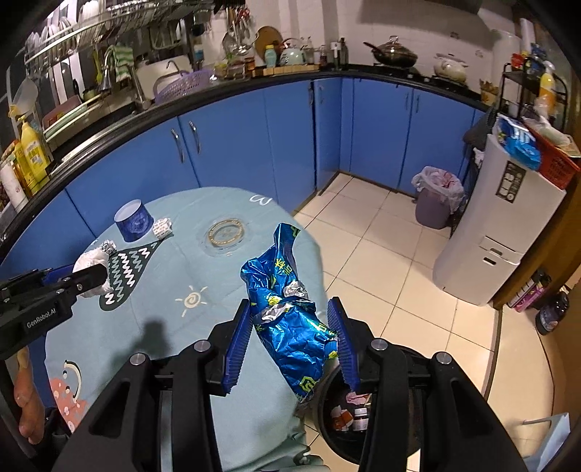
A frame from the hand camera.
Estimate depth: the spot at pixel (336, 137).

About 1333 mm

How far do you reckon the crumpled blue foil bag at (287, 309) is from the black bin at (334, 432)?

About 519 mm

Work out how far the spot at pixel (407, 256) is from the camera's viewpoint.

About 1034 mm

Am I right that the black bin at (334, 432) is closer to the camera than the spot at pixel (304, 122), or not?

Yes

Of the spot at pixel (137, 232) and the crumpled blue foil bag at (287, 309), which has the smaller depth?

The crumpled blue foil bag at (287, 309)

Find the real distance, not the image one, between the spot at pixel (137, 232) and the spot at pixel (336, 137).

About 1341 mm

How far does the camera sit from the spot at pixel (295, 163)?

About 1089 mm

